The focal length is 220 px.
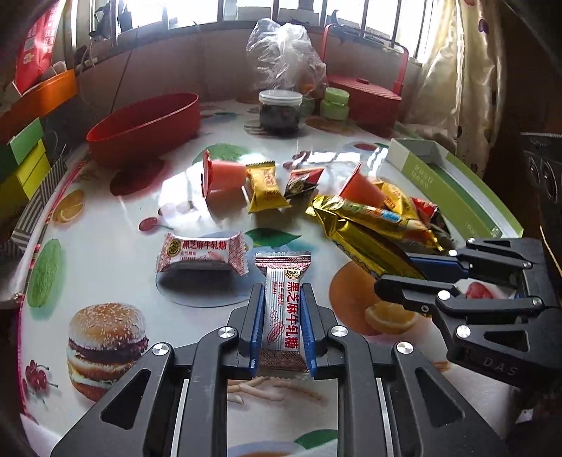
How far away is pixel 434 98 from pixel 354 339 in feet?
2.94

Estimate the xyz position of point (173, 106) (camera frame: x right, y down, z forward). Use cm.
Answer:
(-21.9, -26.7, 34.8)

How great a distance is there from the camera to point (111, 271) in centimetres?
14.7

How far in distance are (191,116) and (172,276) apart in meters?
0.26

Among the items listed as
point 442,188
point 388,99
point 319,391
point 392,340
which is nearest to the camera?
point 319,391

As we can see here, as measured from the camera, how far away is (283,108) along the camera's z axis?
0.29 meters

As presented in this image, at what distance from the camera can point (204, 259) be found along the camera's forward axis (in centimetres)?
14.5

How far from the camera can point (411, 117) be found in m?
0.60

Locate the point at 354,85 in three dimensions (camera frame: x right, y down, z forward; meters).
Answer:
(0.165, -0.332, 0.371)

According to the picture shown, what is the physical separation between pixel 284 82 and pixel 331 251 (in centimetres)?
34.4

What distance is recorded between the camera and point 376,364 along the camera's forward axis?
63mm

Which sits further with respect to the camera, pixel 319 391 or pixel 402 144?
pixel 402 144

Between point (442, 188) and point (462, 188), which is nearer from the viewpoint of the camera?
point (442, 188)

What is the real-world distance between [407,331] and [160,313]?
18.6cm

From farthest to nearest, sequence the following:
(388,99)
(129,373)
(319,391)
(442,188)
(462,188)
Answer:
(388,99) > (462,188) > (442,188) > (319,391) > (129,373)

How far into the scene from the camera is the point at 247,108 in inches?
15.69

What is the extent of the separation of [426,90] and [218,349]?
36.17 inches

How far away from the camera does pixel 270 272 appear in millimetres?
117

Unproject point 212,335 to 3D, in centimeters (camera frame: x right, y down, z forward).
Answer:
(-2.6, 3.9, 7.6)

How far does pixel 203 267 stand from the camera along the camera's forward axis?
149 millimetres

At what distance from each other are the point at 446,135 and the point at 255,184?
736 millimetres

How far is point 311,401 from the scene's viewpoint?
104mm

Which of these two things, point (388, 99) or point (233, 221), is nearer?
point (233, 221)
